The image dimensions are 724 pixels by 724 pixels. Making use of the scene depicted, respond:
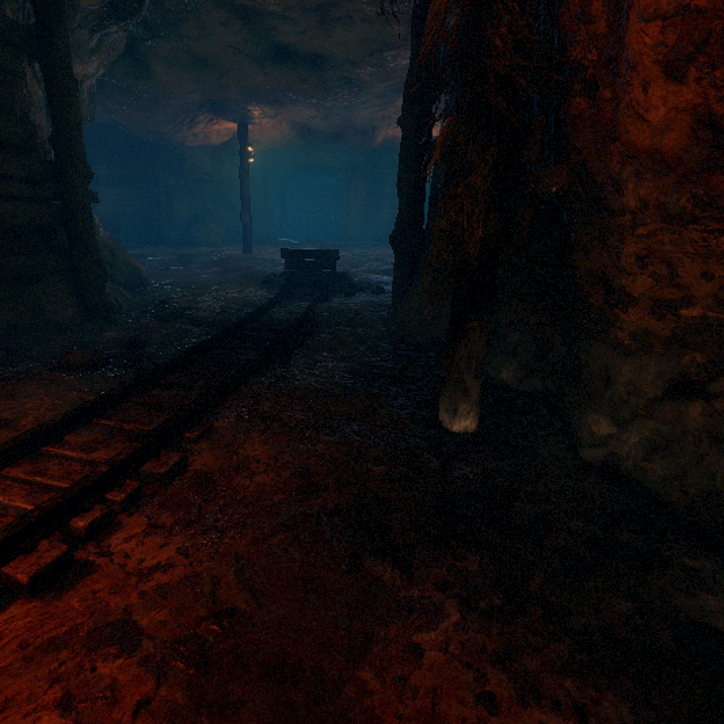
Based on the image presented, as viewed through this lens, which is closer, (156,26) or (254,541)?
(254,541)

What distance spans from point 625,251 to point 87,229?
18.5 ft

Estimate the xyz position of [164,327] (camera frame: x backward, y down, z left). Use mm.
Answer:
(-5571, -463, 2630)

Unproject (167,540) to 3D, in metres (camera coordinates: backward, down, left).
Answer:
(-2.12, 0.89, 0.98)

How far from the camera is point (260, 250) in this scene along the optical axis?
60.2 ft

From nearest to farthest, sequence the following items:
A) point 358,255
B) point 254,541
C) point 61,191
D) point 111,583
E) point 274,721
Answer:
1. point 274,721
2. point 111,583
3. point 254,541
4. point 61,191
5. point 358,255

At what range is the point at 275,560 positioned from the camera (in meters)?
2.05

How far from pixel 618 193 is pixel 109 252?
8521 mm

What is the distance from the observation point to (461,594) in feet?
6.38

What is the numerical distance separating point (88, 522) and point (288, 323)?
162 inches

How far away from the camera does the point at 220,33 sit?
832 centimetres

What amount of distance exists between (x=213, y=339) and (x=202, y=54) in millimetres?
7981

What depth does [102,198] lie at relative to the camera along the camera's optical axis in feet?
59.8

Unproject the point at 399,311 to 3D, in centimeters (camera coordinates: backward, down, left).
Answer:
(-563, -66, -46)

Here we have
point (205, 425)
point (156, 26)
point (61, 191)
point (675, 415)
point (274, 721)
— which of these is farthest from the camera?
point (156, 26)

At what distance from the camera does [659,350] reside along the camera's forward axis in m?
2.40

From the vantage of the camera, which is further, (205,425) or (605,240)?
(205,425)

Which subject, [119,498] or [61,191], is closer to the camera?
[119,498]

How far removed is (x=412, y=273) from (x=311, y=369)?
2013 mm

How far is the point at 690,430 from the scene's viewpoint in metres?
2.35

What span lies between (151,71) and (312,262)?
652 cm

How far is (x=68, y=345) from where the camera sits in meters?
4.78

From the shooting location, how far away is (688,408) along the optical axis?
2.35 meters
